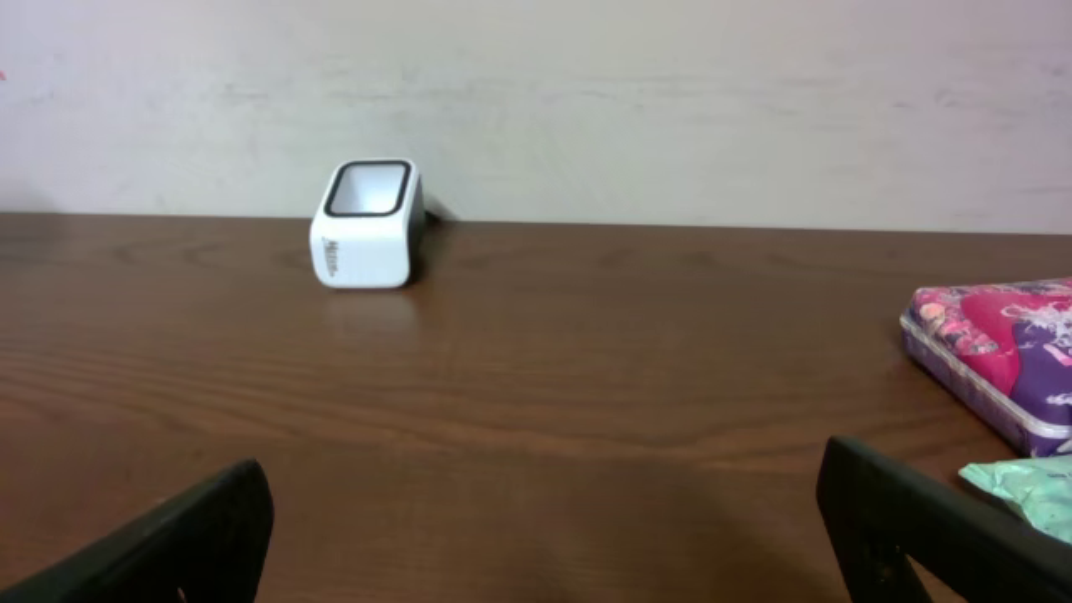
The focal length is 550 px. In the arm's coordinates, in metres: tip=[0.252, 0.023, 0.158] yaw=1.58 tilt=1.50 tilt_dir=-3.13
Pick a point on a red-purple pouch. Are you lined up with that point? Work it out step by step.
Red-purple pouch: pixel (989, 332)
Where the gripper would land if lowered vertically: below the picture
Error right in the picture: about 0.277 m
Error up in the picture: about 0.215 m
Picture right, in the arm's axes = (cos(yaw), sin(yaw)) = (cos(1.58), sin(1.58)) = (-0.009, 1.000)
Picture up, in the arm's axes = (-sin(yaw), cos(yaw)) = (-1.000, -0.009)
Move = error right * picture right + error up * picture up = 0.277 * (-0.009, 1.000) + 0.215 * (-1.000, -0.009) = (-0.217, 0.275) m
New position = tip + move = (0.252, 0.023) + (-0.217, 0.275) = (0.035, 0.298) m
Length of the move = sqrt((-0.217)^2 + 0.275^2) = 0.350 m
Lined up (within 0.02 m)? 0.350 >= 0.02, so no
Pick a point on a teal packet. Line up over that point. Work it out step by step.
Teal packet: pixel (1029, 483)
Where the gripper would land if lowered vertically: below the picture
Error right in the picture: about 0.247 m
Error up in the picture: about 0.129 m
Picture right, in the arm's axes = (cos(yaw), sin(yaw)) = (cos(1.58), sin(1.58)) = (-0.009, 1.000)
Picture up, in the arm's axes = (-sin(yaw), cos(yaw)) = (-1.000, -0.009)
Move = error right * picture right + error up * picture up = 0.247 * (-0.009, 1.000) + 0.129 * (-1.000, -0.009) = (-0.131, 0.246) m
New position = tip + move = (0.252, 0.023) + (-0.131, 0.246) = (0.121, 0.269) m
Length of the move = sqrt((-0.131)^2 + 0.246^2) = 0.279 m
Lined up to begin with (within 0.02 m)? 0.279 >= 0.02, so no
